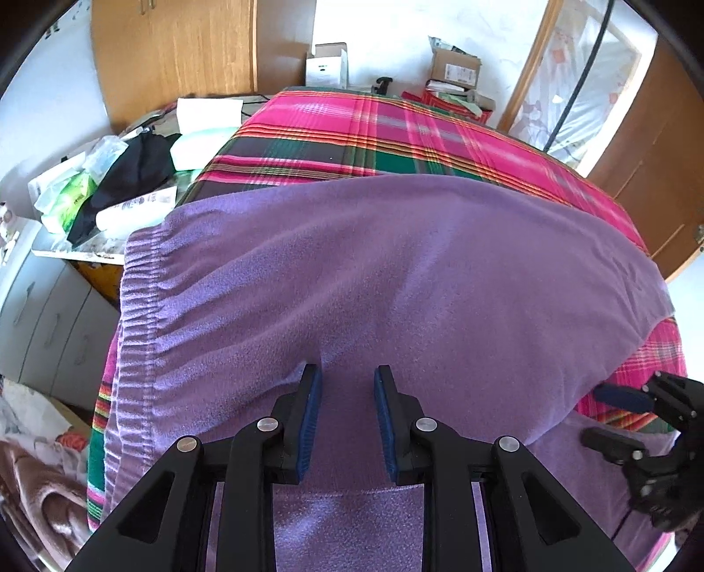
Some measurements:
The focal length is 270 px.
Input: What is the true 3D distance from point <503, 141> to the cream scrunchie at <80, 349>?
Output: I don't see any cream scrunchie in this image.
Input: Please determine whether point <379, 232> is closer to the camera than point <525, 115>.
Output: yes
Input: Point to the bed.
Output: <396, 132>
Input: is there an elastic waistband here
Output: yes
